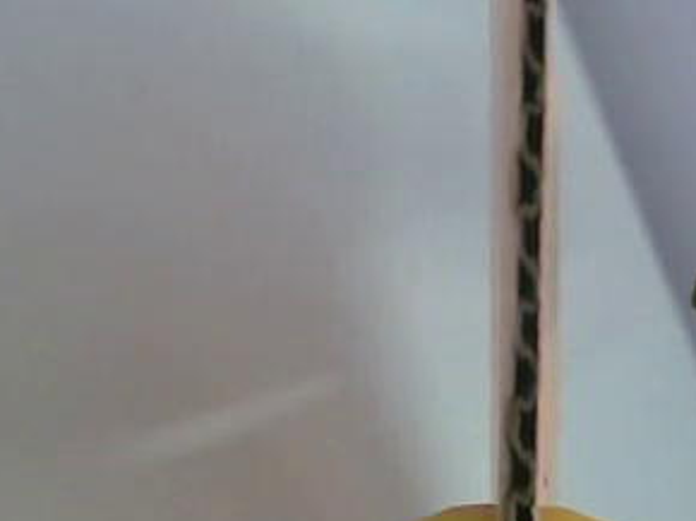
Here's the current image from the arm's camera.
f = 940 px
- the surface at [253, 469] depth: 0.333 m.
- camera-to-surface at [579, 349] distance: 0.573 m.
- far object the surface at [63, 505] vs the surface at [332, 450]: The surface at [332, 450].
- the surface at [82, 421] depth: 0.287 m.
- depth reading for the surface at [303, 274]: 0.391 m.
